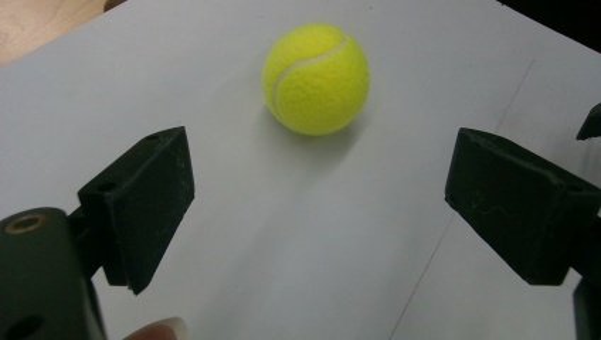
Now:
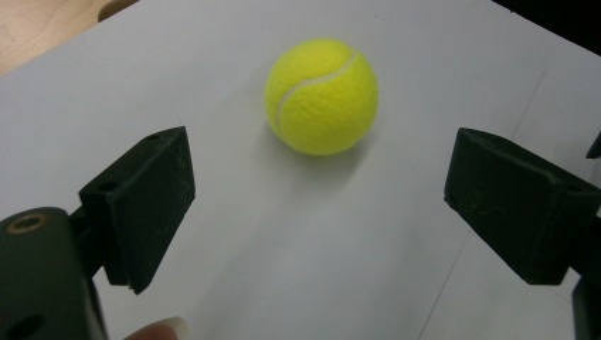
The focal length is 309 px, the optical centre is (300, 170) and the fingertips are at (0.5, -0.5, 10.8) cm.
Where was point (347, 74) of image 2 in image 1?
[340, 55]
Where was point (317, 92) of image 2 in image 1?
[311, 72]
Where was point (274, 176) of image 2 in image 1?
[271, 156]
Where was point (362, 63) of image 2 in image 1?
[354, 46]
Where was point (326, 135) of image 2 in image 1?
[320, 113]
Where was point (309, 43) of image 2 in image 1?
[304, 27]
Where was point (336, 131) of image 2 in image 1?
[329, 109]
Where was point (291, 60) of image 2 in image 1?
[287, 43]
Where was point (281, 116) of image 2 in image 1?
[278, 96]
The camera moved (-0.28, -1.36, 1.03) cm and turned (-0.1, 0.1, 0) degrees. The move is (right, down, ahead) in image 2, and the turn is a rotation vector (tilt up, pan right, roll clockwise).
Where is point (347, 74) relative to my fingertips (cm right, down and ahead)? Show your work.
Match in image 1: (340, 55)
Lens distortion: small
Without the rotation = (340, 55) rotated by (0.1, -0.1, 0) degrees = (339, 54)
Parallax in y = 54 - 74 = -20 px
Pixels from centre = 54 - 170 = -116 px
Depth = (focal length * move down - pixels from centre * move ahead) / parallax = (309 * (-1.36) - (-116) * 1.03) / (-20) = (-420.24 - (-119.48)) / (-20) = -300.76 / (-20) = 15.0 cm
Right of the camera = (x - centre x) * depth / focal length = (347 - 300) * 15.0 / 309 = 2.3 cm
Down from the camera = (y - centre y) * depth / focal length = (74 - 170) * 15.0 / 309 = -4.7 cm
From the fingertips = (right, down, depth) - fingertips = (2.3, -4.7, 15.0) - (0.5, -0.5, 10.8) = (1.8, -4.2, 4.2) cm
Would closing now pinch that exact spot? no
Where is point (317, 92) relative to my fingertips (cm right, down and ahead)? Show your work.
Match in image 1: (311, 72)
Lens distortion: small
Without the rotation = (311, 72) rotated by (0.1, -0.1, 0) degrees = (310, 71)
Parallax in y = 71 - 92 = -21 px
Pixels from centre = 71 - 170 = -99 px
Depth = (focal length * move down - pixels from centre * move ahead) / parallax = (309 * (-1.36) - (-99) * 1.03) / (-21) = (-420.24 - (-101.97)) / (-21) = -318.27 / (-21) = 15.2 cm
Right of the camera = (x - centre x) * depth / focal length = (317 - 300) * 15.2 / 309 = 0.8 cm
Down from the camera = (y - centre y) * depth / focal length = (92 - 170) * 15.2 / 309 = -3.8 cm
From the fingertips = (right, down, depth) - fingertips = (0.8, -3.8, 15.2) - (0.5, -0.5, 10.8) = (0.3, -3.3, 4.4) cm
Would closing now pinch that exact spot? no
